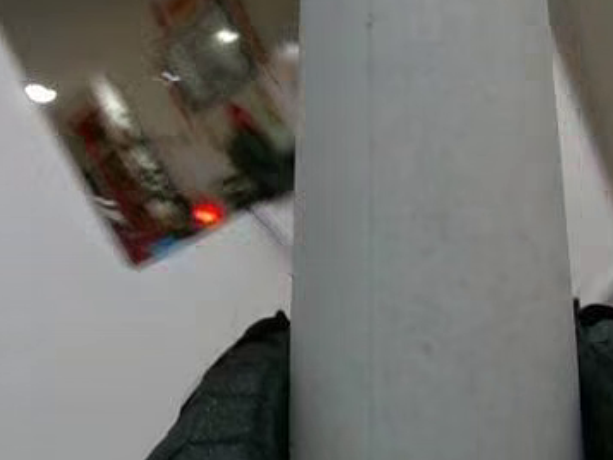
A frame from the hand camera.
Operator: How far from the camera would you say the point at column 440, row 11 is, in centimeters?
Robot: ~7.8 cm
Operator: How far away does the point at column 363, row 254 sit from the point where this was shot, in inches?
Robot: ~3.0 in
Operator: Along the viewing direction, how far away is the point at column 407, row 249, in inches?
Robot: ~2.9 in
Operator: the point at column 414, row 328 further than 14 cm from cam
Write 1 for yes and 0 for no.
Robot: 0
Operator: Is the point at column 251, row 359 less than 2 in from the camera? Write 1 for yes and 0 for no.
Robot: 0
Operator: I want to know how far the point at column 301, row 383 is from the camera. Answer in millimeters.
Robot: ~79 mm
